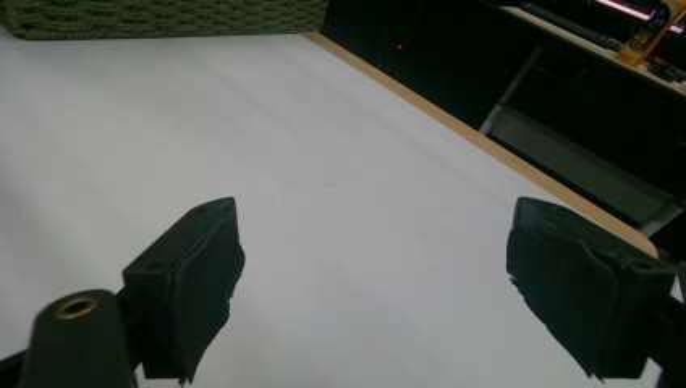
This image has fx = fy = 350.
Comparing the spot at (342, 225) with the spot at (266, 274), the nearer to the camera is the spot at (266, 274).
Comparing the spot at (499, 364) with the spot at (70, 256), the nearer to the camera is the spot at (70, 256).
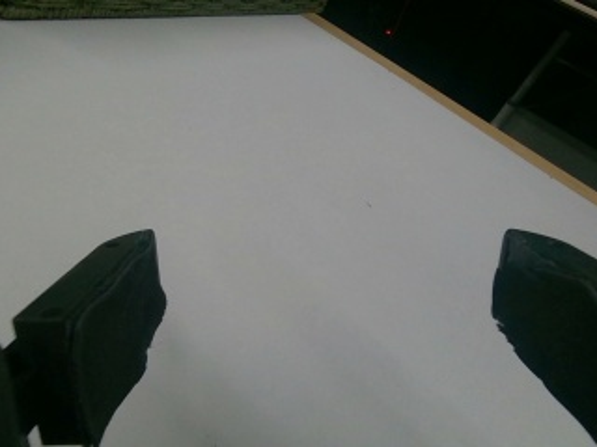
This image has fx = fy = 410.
Comparing the spot at (306, 336) with the spot at (178, 107), the nearer to the camera is the spot at (306, 336).
Comparing the spot at (148, 60) with the spot at (584, 410), the nearer to the camera is the spot at (584, 410).
